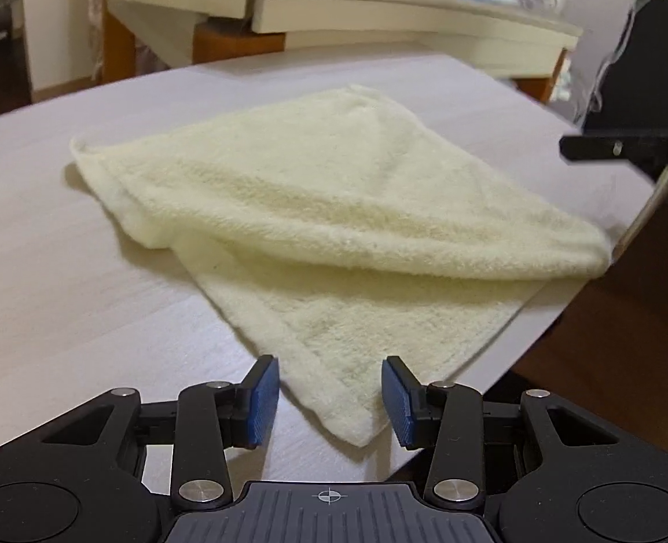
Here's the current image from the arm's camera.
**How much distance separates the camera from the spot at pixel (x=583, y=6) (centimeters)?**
100.3 cm

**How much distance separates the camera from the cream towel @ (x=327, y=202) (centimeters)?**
23.5 cm

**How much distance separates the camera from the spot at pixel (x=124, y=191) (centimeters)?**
22.4 cm

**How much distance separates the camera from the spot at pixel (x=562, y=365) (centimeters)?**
102.9 cm

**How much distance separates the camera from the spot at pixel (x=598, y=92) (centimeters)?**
98.0 cm

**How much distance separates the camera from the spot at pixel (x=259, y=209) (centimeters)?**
22.6 cm

